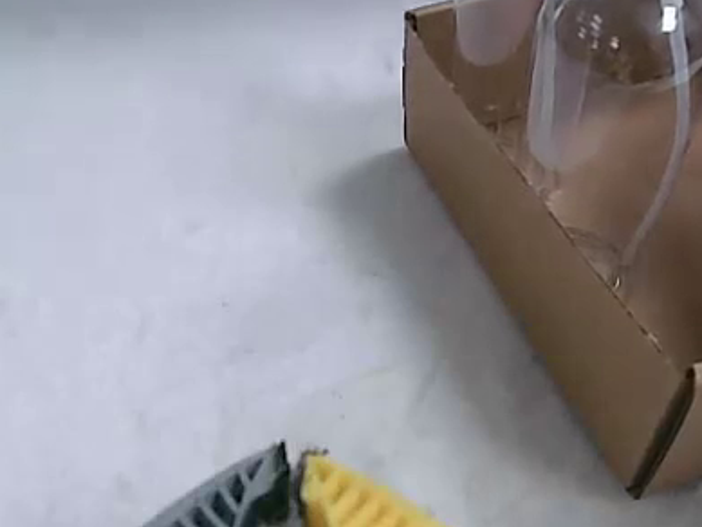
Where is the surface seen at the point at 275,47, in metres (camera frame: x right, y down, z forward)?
(-0.032, -0.091, 0.350)

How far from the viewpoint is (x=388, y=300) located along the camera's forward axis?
25.5cm

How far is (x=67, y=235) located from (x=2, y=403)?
0.222 feet

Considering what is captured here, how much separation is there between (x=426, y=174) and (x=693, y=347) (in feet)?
0.346

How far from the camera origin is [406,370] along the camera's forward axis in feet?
0.778

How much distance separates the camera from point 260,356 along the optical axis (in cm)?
24.2

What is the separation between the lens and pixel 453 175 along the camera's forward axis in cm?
26.1

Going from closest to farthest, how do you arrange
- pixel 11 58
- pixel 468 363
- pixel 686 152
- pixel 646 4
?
pixel 646 4
pixel 468 363
pixel 686 152
pixel 11 58

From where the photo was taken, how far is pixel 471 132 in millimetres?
237

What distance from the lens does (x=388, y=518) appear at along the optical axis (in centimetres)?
11.5

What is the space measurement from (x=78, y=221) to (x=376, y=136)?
112mm

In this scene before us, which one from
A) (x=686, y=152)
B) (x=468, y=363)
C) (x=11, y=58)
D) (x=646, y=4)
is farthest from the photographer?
(x=11, y=58)

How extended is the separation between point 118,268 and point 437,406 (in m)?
0.116

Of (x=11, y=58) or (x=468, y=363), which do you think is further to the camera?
(x=11, y=58)

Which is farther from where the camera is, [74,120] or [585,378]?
[74,120]

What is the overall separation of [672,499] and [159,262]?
170mm

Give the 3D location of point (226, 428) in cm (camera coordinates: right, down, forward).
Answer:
(-3.5, 4.6, 22.6)

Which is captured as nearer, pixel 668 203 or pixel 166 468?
pixel 166 468

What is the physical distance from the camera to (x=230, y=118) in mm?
320

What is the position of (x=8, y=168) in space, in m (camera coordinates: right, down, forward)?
(-0.127, -0.035, 0.304)

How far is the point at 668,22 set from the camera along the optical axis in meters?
0.185

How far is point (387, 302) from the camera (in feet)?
0.835
